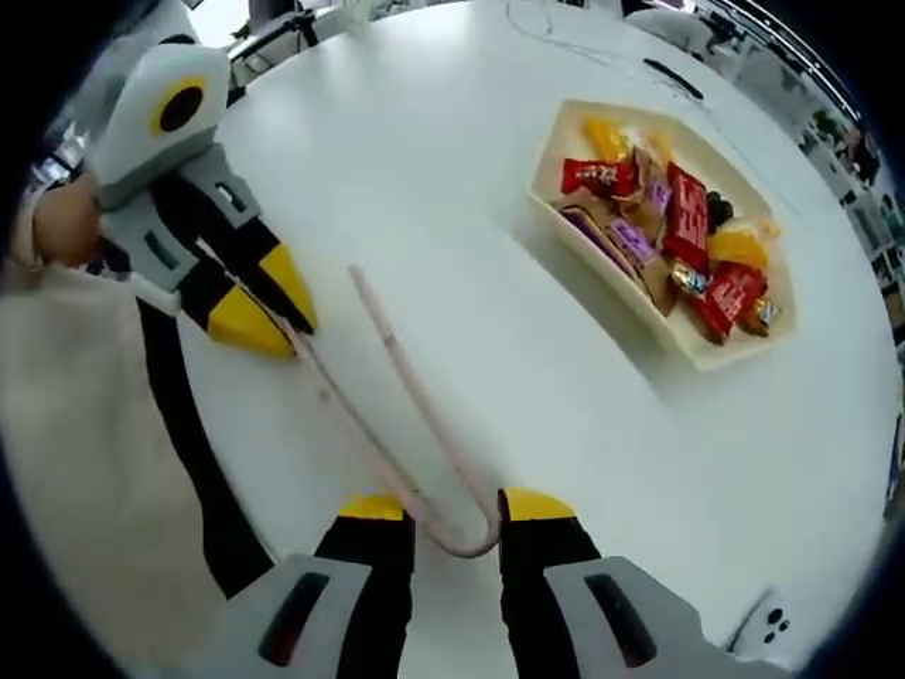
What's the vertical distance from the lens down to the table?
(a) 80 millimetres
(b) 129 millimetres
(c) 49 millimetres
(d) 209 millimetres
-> b
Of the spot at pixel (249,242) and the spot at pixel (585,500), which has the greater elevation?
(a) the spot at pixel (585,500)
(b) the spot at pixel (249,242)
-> b
